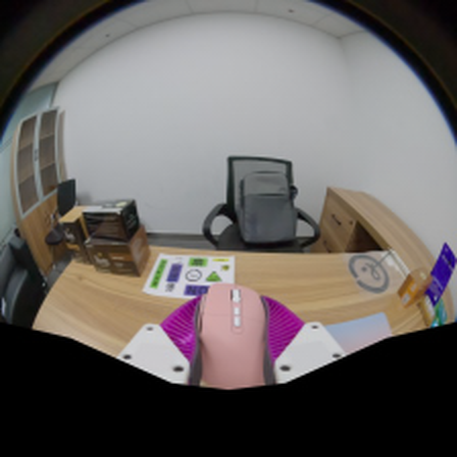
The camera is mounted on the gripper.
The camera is 302 mm above the table.
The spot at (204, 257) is 0 mm above the table.
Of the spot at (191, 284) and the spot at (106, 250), the spot at (106, 250) is higher.
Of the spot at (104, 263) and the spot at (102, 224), the spot at (102, 224) is higher.
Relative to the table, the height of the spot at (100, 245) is 93 mm.
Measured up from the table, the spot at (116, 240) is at 102 mm.
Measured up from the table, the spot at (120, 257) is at 60 mm.
